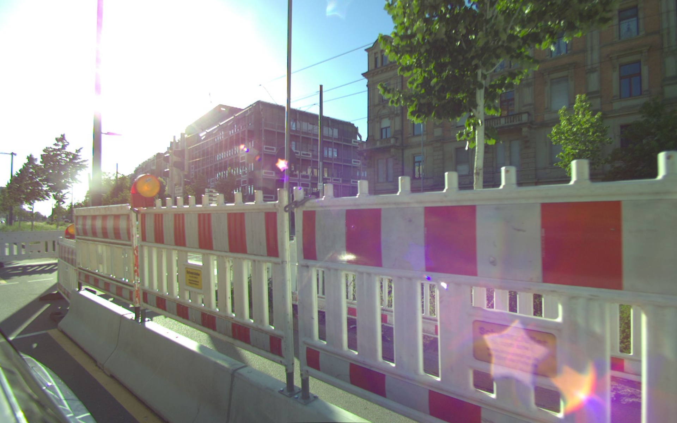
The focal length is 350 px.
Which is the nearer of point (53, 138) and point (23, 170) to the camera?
point (53, 138)

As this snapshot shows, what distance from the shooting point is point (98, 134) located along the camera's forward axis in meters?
13.1

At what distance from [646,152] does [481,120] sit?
1949 centimetres

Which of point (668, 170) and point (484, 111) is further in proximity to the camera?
point (668, 170)

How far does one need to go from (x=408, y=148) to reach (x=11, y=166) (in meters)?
49.9

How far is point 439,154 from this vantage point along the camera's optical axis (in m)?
30.8

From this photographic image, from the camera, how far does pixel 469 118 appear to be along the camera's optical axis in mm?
4324

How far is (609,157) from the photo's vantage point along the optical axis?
11.3 meters

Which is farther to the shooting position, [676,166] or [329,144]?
[329,144]

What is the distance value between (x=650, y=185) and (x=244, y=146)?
56.0 meters

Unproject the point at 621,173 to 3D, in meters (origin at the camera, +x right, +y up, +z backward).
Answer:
(15.52, 1.93, -18.92)

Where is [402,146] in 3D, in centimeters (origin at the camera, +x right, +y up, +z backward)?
(655, 592, -3337)

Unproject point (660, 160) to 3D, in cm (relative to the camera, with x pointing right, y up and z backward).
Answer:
(1623, 242, -1747)

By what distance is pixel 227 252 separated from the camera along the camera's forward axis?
15.5 meters

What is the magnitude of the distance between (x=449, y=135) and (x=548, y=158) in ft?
26.2

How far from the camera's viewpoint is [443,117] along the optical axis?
14.2 ft

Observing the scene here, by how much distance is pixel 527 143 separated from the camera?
85.6 feet

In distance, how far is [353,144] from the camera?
2825 inches

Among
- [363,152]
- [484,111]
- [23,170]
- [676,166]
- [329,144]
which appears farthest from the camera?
[329,144]

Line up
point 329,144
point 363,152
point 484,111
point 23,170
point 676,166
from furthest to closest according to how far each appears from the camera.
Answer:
1. point 329,144
2. point 363,152
3. point 23,170
4. point 676,166
5. point 484,111

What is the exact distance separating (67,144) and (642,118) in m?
34.8

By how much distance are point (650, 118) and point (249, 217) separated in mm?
58053

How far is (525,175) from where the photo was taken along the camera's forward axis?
2630 centimetres
